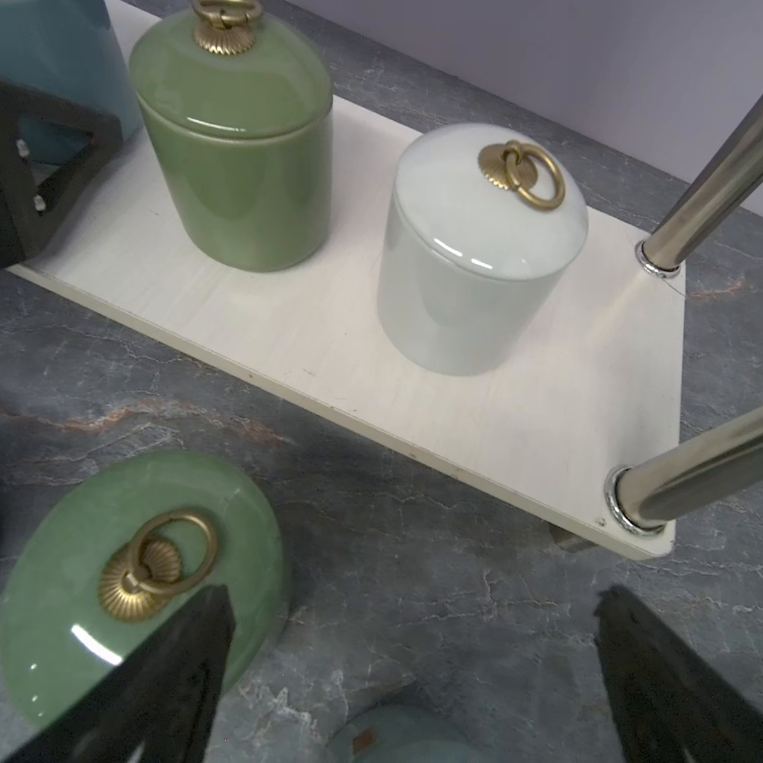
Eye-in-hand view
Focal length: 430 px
- hand lateral shift for the glossy white ceramic canister seen at (488, 229): Right 2.5 centimeters.
- TCP aim correction toward the floor green canister seen at (234, 86): Left 6.5 centimeters / up 10.5 centimeters.
- jaws-to-pale blue canister seen at (43, 43) translation: Left 15.7 centimeters / up 12.3 centimeters / forward 15.6 centimeters.
- forward fingertip travel left to the glossy white ceramic canister seen at (488, 229): 8.6 centimeters.
- distance camera to the floor green canister seen at (234, 86): 15.4 centimeters.
